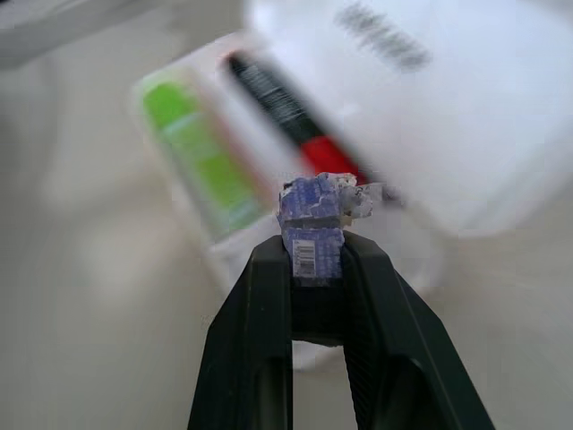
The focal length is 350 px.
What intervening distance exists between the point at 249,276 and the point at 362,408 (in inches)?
1.30

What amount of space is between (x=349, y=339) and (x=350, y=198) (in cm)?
3.7

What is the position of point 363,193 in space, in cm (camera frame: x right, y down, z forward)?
(2.3, -0.6, 9.6)

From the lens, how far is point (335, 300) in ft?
0.249

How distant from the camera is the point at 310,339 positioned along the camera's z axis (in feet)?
0.248

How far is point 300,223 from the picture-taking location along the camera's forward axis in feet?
0.277

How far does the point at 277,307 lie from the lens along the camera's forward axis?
0.063 m

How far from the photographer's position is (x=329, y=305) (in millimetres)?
76

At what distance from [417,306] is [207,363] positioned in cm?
3.9

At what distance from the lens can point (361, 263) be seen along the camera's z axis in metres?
0.072

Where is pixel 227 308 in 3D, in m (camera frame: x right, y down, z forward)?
(-0.010, 0.018, 0.067)

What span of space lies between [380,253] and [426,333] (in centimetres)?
2.0

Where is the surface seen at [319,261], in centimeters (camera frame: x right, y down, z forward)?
(0.9, 1.1, 7.9)

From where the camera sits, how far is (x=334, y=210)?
0.086 meters

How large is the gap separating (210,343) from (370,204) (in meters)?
0.057

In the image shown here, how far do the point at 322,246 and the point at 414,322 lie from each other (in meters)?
0.027

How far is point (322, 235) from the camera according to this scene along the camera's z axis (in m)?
0.082

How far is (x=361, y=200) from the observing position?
9.5cm
